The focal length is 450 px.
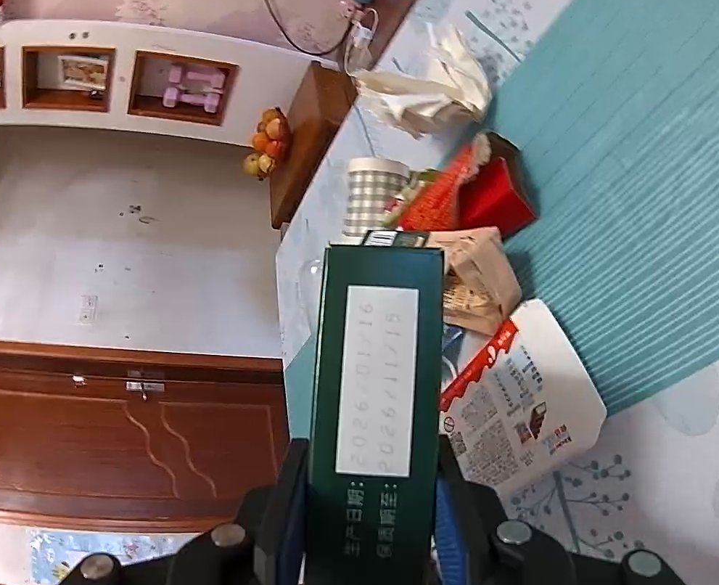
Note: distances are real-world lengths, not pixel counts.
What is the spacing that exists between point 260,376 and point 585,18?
7.880 feet

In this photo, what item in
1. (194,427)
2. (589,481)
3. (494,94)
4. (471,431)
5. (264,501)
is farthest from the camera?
(194,427)

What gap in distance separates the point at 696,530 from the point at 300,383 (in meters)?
0.490

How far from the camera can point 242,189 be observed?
3.064 metres

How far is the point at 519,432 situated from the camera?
0.697 ft

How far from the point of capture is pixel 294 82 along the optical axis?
1527 millimetres

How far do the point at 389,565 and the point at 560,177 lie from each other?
0.688ft

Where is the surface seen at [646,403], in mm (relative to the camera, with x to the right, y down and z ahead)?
(125, 46, 158)

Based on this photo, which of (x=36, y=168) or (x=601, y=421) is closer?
(x=601, y=421)

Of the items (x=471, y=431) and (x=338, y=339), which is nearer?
(x=338, y=339)

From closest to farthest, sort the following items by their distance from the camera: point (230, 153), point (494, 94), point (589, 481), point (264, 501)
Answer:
point (264, 501) → point (589, 481) → point (494, 94) → point (230, 153)

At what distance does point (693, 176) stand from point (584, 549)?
181 mm

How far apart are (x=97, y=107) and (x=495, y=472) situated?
181.2cm

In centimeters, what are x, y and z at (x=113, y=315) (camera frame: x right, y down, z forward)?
(-134.2, 10.0, 214.8)

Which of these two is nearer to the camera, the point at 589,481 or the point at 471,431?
the point at 589,481

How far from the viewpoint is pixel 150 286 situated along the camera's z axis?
2.351m

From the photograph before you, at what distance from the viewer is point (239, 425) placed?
2314 millimetres

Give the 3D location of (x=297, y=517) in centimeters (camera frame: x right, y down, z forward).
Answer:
(-1.3, 4.7, 8.4)

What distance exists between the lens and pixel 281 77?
150.0cm

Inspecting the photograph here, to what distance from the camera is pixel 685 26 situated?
0.142 metres

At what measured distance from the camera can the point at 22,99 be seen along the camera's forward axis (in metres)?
1.219

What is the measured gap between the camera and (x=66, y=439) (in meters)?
1.822
